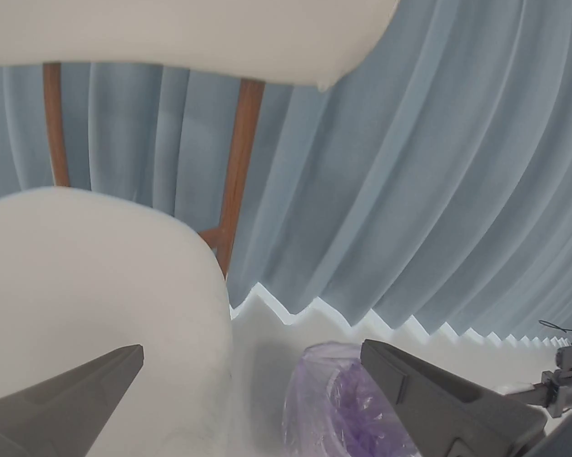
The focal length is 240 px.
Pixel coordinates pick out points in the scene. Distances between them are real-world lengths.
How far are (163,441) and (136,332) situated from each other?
0.288 ft

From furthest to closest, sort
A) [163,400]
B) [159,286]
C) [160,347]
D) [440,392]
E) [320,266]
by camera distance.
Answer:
[320,266]
[159,286]
[160,347]
[163,400]
[440,392]

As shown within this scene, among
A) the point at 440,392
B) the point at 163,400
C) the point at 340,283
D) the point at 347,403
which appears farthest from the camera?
the point at 340,283

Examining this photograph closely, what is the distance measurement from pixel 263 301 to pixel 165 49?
71.8cm

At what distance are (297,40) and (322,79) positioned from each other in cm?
3.6

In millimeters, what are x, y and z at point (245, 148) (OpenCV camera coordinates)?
(-49, -100, 283)

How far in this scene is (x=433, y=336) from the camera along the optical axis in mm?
886

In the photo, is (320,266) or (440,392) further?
(320,266)

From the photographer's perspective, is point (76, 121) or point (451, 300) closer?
point (76, 121)

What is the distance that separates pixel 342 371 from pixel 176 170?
504 mm

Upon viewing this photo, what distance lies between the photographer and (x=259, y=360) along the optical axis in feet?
1.925

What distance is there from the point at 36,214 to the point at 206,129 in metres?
0.313

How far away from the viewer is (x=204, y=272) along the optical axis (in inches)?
9.50

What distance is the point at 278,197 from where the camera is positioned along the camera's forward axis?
1.707ft

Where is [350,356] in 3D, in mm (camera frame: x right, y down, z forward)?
(132, 246, 422)

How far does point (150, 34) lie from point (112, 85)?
31.2 cm

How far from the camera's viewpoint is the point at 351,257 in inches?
27.06

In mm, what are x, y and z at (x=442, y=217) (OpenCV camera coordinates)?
(436, -32, 604)

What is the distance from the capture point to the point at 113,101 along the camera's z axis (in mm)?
378

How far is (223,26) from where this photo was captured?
0.510 ft

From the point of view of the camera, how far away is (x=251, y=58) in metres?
0.171

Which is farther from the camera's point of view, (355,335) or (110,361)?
(355,335)

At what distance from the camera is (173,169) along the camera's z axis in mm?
427
